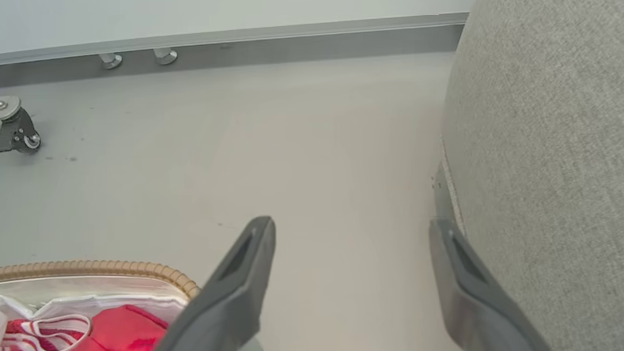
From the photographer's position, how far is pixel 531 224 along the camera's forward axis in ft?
0.643

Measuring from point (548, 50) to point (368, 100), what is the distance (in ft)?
1.333

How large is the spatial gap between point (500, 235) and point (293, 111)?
1.376ft

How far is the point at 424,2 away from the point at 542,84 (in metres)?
0.425

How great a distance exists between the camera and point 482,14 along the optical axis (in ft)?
0.911

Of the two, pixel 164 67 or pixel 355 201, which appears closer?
pixel 355 201

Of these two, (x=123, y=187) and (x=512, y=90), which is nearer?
(x=512, y=90)

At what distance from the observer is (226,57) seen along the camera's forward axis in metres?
0.705

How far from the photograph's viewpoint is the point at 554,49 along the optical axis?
0.192 metres

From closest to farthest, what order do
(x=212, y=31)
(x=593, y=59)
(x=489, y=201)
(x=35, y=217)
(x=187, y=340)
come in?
(x=187, y=340) < (x=593, y=59) < (x=489, y=201) < (x=35, y=217) < (x=212, y=31)

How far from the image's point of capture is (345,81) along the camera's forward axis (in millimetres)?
630

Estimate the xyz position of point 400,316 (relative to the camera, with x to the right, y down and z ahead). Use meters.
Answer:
(0.095, 0.151, 0.402)

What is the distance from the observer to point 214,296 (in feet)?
0.268

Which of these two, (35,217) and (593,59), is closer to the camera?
(593,59)

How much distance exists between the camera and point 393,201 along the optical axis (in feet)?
1.598

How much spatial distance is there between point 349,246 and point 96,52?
0.518 m

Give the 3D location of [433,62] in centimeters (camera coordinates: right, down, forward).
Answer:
(19.8, -18.5, 63.1)

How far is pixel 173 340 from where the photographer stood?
0.072m

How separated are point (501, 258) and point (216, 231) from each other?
35.7cm

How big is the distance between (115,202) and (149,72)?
27.3cm

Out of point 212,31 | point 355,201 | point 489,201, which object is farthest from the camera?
point 212,31

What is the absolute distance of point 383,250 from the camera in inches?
17.68

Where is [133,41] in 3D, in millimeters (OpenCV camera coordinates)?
(-279, -209, 634)
